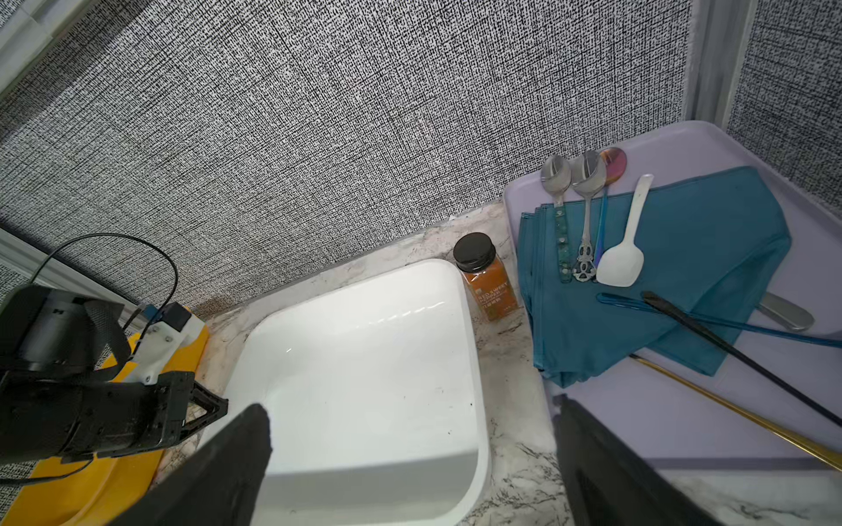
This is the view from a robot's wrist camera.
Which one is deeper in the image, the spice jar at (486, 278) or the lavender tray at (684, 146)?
lavender tray
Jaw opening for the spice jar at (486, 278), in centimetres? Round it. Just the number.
5
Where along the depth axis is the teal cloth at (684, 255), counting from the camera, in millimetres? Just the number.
303
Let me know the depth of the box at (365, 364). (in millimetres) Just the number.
376
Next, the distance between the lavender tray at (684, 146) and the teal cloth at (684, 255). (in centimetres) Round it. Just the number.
19
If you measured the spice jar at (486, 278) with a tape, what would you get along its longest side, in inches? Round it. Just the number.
4
